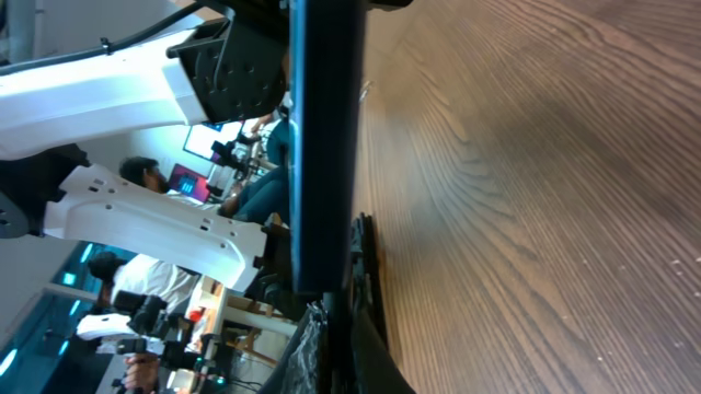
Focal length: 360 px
Measured from the camera, the farther of point <61, 29> and point <639, 242> is point <61, 29>.
In camera coordinates, point <48, 280> has a depth of 385.5cm.
Point <114, 106> sits deeper in the scene than point <225, 48>, by 3.8cm.
Along the camera's viewing axis, point <111, 96> is 25.7cm out.
Judging by eye, point <53, 312> is 380.9cm from the camera.
The straight-line distance between point <225, 48> and point <53, 312> is 493.9cm.
The distance of point <48, 280> from point <61, 29> is about 267.7cm.
